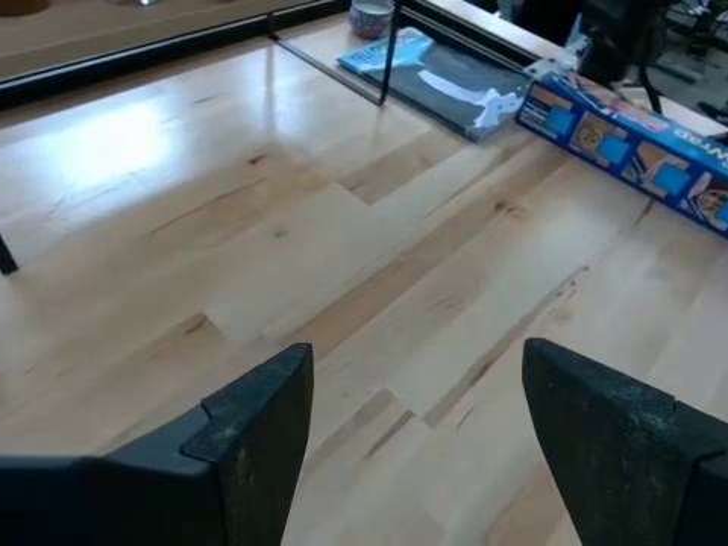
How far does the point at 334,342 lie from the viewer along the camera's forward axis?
1.169 feet

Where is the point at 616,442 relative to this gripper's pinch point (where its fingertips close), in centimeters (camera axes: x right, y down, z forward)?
(2.6, 0.5, -3.8)

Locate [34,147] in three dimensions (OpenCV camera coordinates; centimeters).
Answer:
(-30.3, -11.5, 44.9)

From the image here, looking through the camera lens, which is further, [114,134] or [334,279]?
[114,134]

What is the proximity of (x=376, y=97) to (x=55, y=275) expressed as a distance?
390 millimetres

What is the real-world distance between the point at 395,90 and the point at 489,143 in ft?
0.44

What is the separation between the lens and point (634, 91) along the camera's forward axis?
2.013ft

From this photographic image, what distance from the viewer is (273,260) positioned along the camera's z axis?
15.71 inches

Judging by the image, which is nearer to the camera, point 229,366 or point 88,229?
point 229,366

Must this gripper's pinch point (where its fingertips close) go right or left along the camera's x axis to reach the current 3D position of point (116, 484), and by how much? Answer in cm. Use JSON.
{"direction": "left", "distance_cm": 3.1}

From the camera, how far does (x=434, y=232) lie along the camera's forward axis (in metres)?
0.45

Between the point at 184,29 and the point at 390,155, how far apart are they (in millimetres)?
233

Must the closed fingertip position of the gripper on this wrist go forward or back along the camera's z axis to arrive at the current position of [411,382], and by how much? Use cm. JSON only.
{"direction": "forward", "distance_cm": 23.4}

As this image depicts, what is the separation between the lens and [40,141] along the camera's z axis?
1.493ft

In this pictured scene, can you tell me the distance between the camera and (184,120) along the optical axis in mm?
506

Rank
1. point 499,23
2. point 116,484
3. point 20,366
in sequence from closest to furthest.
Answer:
1. point 116,484
2. point 20,366
3. point 499,23

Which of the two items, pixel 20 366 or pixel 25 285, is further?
pixel 25 285

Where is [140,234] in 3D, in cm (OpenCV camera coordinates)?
(-18.1, -3.1, 39.8)

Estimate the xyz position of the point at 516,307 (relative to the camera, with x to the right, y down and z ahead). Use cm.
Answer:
(12.4, 2.8, 40.0)

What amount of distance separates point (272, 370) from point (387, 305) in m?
0.30

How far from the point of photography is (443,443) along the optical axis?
317 millimetres

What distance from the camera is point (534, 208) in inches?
19.23

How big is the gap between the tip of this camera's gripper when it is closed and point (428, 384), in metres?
0.24

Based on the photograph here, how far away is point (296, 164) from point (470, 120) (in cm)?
21.9

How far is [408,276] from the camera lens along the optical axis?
40.7cm

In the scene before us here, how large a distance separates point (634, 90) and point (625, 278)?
31.0cm

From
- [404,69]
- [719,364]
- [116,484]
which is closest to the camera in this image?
[116,484]
